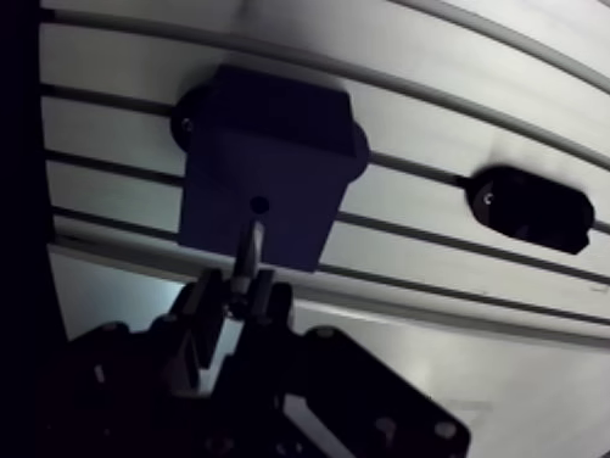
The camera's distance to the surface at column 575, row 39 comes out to 221mm.
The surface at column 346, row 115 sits 233mm from the camera.
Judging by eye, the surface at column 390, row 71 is 245mm from the camera.
